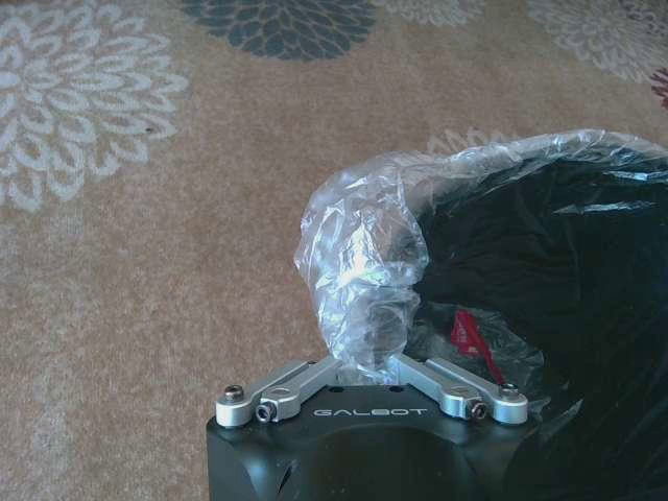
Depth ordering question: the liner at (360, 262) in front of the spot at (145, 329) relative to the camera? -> Yes
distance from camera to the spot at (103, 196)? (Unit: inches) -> 19.3 inches
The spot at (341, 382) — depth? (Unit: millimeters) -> 161 millimeters
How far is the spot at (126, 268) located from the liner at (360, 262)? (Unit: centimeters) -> 38.3 centimeters
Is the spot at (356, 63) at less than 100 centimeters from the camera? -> Yes
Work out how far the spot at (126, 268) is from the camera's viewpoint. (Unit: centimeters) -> 45.6 centimeters
